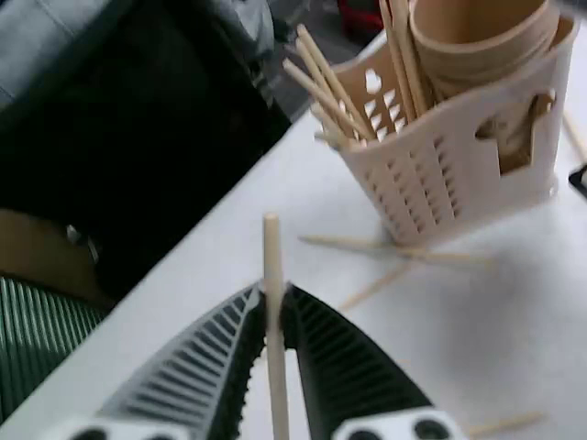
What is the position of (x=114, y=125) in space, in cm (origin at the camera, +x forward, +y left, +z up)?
(65.6, 28.3, 15.1)

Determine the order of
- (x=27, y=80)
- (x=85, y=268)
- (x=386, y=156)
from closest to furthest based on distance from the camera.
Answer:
(x=386, y=156) → (x=27, y=80) → (x=85, y=268)

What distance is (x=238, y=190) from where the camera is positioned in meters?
0.52

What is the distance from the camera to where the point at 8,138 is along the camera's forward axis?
23.26 inches

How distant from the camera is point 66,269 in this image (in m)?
1.10

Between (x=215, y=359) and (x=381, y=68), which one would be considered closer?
(x=215, y=359)

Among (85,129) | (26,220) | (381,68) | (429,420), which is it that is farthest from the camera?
(26,220)

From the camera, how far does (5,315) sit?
930 mm

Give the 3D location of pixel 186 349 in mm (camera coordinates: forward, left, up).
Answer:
(98, 25, -30)

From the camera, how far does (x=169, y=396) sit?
8.5 cm

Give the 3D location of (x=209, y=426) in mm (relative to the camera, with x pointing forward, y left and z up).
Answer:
(79, 16, -39)

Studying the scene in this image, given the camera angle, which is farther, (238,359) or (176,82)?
(176,82)

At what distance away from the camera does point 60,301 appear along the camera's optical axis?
111.0 cm

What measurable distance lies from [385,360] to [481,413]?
255 millimetres

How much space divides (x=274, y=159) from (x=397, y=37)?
0.28 m

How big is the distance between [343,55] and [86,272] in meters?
1.16

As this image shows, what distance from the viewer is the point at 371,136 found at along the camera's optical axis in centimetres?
31.9

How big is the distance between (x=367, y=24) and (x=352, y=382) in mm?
1632

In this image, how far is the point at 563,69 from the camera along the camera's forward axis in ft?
0.75

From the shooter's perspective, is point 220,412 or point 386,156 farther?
point 386,156

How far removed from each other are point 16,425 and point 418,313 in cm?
51.2

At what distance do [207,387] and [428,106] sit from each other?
24.5cm

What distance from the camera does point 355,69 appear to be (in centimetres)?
29.1
